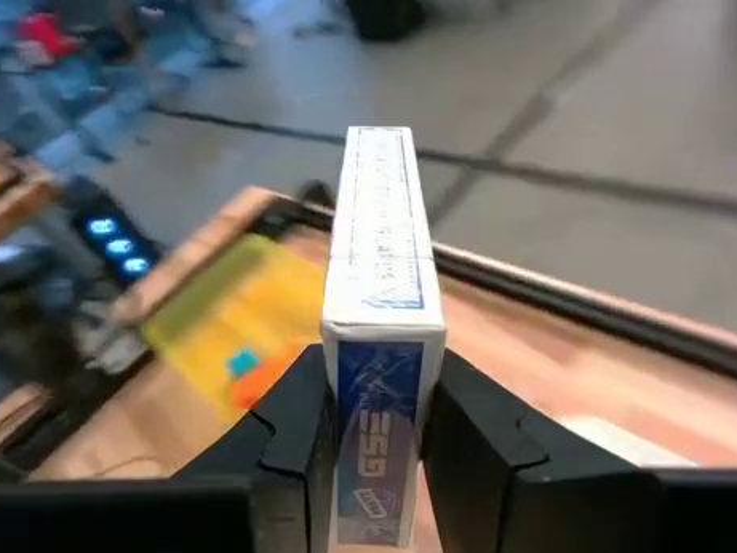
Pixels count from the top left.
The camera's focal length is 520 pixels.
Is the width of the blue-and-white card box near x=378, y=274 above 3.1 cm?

no

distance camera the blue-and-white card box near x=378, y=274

8.5 cm.

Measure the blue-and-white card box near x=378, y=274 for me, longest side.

Approximately 9.8 cm.

